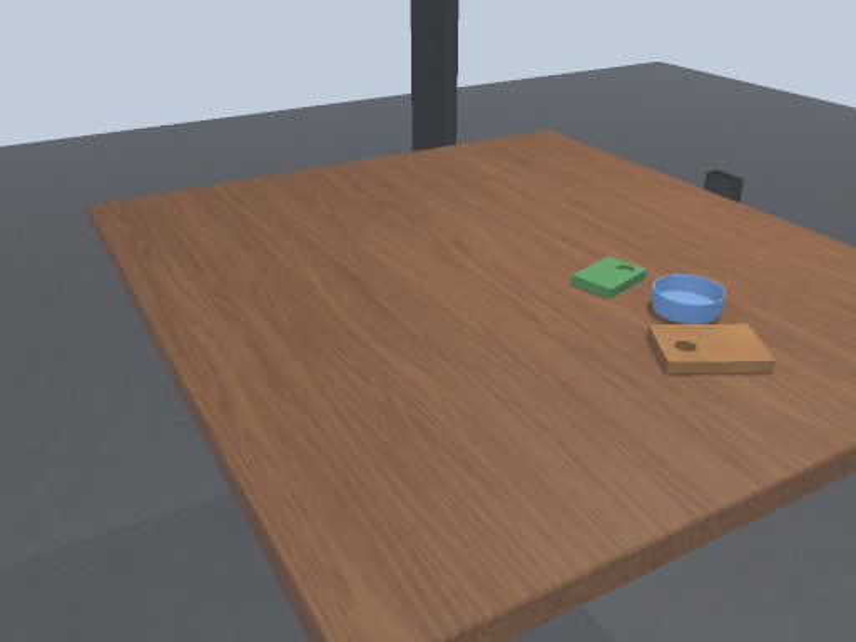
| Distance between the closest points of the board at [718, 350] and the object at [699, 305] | 1.9 centimeters |
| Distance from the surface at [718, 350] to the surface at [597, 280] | 16.7 centimeters |
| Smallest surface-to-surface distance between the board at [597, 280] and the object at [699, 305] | 3.3 centimeters |
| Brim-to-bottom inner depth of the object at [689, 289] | 1.7 centimeters |
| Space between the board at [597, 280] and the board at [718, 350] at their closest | 8.0 centimeters |
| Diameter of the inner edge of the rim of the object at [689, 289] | 6.8 centimeters |
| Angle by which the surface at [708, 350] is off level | 0 degrees |
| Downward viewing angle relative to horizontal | 28 degrees |
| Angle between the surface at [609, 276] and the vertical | 89 degrees |
